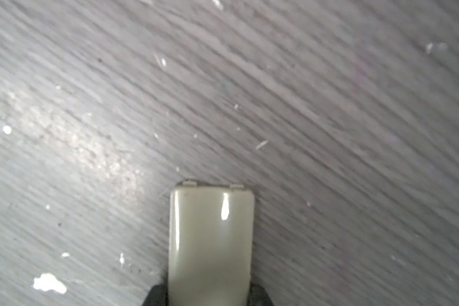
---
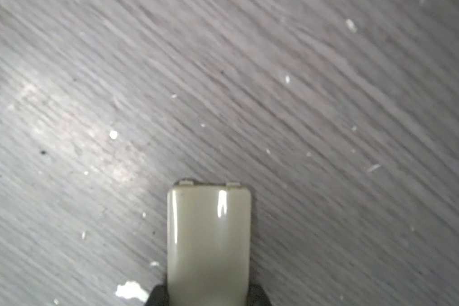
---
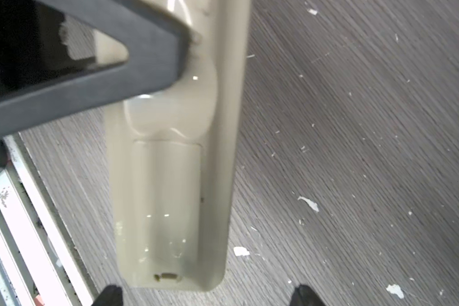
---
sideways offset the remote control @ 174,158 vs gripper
1 cm to the left or so.

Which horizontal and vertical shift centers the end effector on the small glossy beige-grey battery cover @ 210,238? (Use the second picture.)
0 cm to the right and 2 cm up to line up with the small glossy beige-grey battery cover @ 210,238.

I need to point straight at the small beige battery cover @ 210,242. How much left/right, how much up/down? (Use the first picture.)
0 cm to the right and 2 cm up should do it.

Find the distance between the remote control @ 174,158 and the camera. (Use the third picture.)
Estimated at 10 cm.

